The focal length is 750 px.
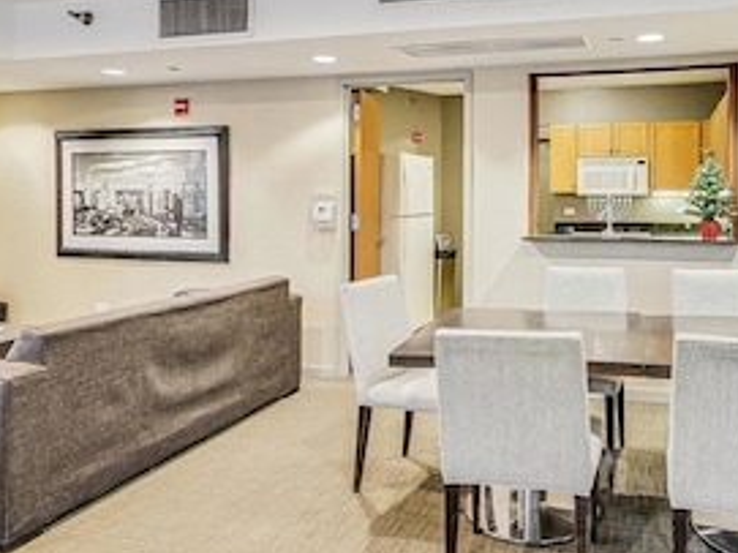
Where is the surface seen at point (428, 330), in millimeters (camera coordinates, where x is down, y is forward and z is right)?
(233, 3291, 280)

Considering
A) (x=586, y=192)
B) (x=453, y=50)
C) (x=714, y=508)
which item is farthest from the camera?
(x=586, y=192)

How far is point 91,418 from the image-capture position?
3445 millimetres

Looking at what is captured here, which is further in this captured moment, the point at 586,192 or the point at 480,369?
the point at 586,192

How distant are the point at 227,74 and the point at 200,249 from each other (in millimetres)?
1379

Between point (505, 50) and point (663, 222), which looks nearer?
point (505, 50)

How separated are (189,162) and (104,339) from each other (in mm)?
2801

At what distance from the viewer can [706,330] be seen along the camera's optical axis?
3.02 meters

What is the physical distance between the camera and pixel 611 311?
146 inches

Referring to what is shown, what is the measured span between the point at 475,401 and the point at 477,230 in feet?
9.46

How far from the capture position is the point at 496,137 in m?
5.03

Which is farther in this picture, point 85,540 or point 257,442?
point 257,442

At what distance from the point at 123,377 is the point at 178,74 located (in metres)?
2.74

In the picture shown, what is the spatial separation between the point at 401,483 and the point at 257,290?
1.67m

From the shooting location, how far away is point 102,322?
3490 millimetres

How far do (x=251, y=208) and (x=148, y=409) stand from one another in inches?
93.3

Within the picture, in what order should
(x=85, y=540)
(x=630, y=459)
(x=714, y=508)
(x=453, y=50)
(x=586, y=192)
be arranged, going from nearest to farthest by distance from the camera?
(x=714, y=508) < (x=85, y=540) < (x=630, y=459) < (x=453, y=50) < (x=586, y=192)

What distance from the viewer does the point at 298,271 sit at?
18.9 ft

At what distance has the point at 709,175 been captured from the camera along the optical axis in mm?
4384

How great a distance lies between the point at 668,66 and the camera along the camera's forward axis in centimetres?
453

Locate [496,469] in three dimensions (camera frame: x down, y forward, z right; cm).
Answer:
(62, 242, 43)

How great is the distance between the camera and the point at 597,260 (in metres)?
4.82

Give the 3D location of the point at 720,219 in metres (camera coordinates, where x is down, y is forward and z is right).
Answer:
(-0.36, 4.40, 2.19)
